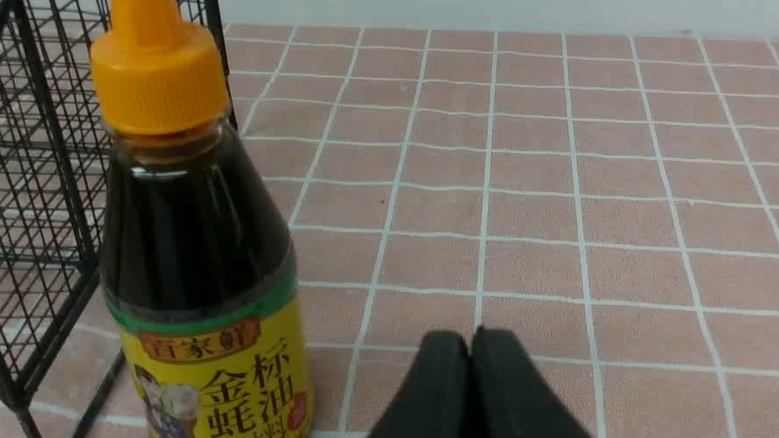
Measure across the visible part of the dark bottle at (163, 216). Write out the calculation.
Actual span ≈ 4.7 cm
Endpoints: (102, 235), (264, 185)
Apparent span = sqrt((264 - 102)^2 + (235 - 185)^2) = 170 px
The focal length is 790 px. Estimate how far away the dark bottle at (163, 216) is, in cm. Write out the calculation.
Distance from the camera = focal length * actual span / apparent span = 790 * 4.7 / 170 = 21.8 cm
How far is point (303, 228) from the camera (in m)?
0.406
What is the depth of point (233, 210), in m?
0.224
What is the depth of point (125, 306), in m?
0.229
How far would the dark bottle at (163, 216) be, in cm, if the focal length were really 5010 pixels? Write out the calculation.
Distance from the camera = focal length * actual span / apparent span = 5010 * 4.7 / 170 = 138.5 cm
